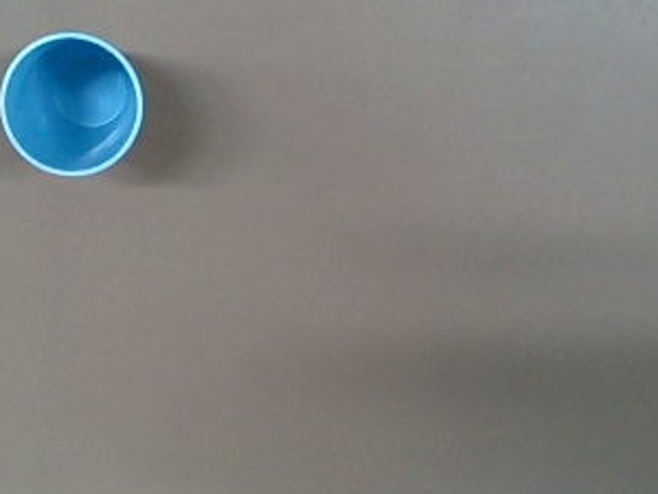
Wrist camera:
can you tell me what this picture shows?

it's a view from above of an empty blue cup on a plain greyish-brown surface, with the rest of the surface bare.

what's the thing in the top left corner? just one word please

cup

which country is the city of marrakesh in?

morocco

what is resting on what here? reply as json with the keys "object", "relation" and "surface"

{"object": "blue cup", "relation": "on", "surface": "plain greyish-brown surface"}

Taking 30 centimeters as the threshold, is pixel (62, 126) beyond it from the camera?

Yes.

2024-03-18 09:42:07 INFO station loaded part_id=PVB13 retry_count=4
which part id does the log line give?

the part id is PVB13.

